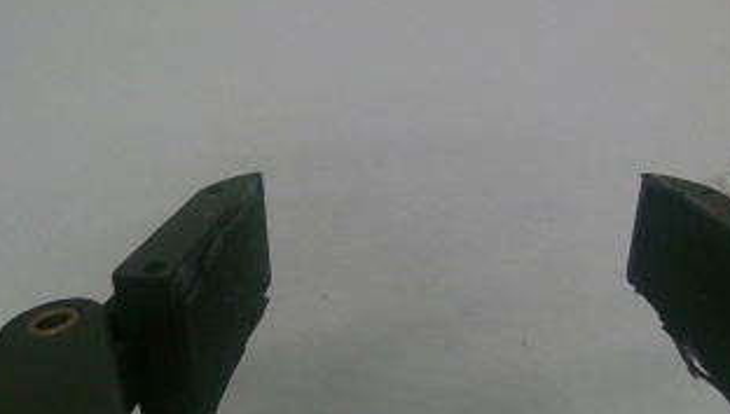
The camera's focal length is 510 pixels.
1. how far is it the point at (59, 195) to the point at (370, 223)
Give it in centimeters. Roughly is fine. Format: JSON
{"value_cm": 9}
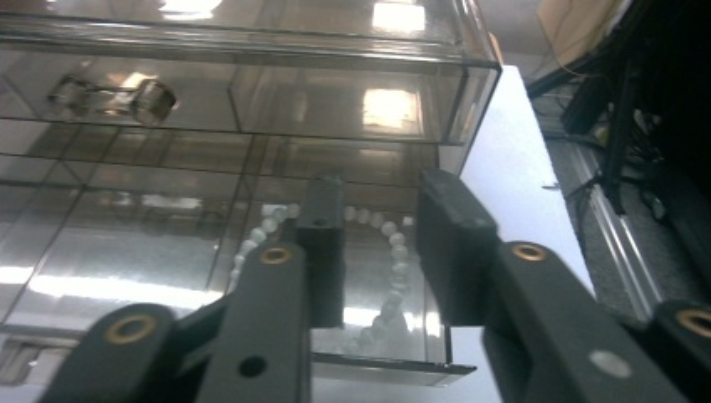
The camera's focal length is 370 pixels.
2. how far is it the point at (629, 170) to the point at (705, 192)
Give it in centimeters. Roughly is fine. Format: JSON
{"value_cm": 24}
